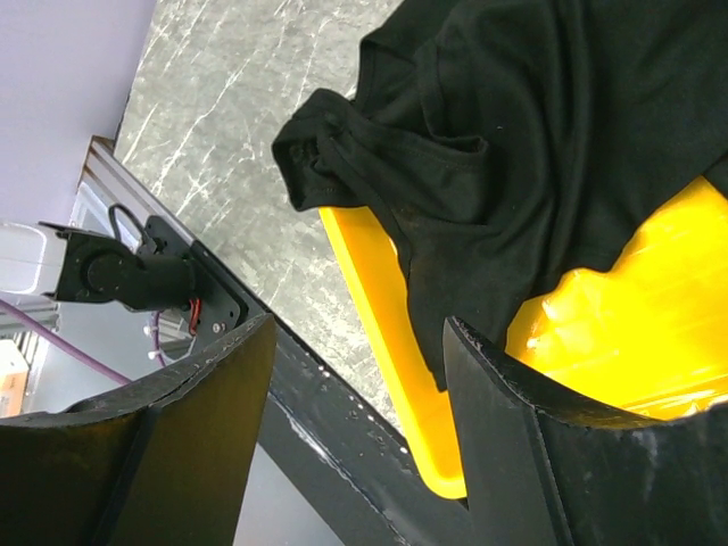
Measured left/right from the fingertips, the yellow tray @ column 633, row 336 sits 16.5 cm right.
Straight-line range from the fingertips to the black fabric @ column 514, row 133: 17.9 cm.
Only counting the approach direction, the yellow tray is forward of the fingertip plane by 6.4 cm.
